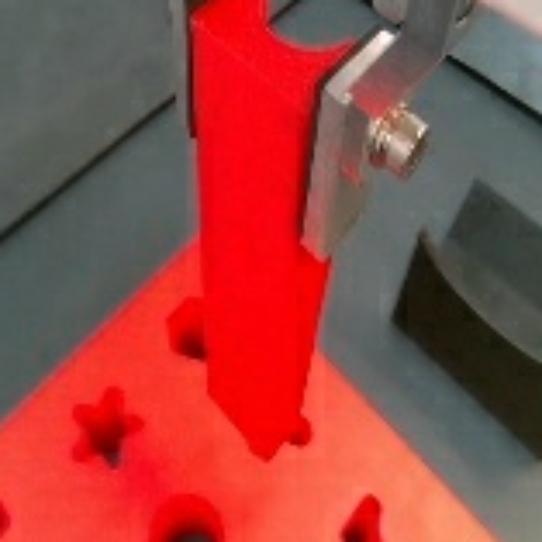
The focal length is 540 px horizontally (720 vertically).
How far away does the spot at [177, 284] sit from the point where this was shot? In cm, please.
34.5 cm.

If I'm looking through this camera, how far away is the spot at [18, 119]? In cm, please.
41.0 cm.

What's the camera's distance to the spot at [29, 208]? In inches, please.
16.5 in.

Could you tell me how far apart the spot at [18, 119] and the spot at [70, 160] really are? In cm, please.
4.7 cm.

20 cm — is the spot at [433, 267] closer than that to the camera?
No.

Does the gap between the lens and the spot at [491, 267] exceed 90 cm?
No.

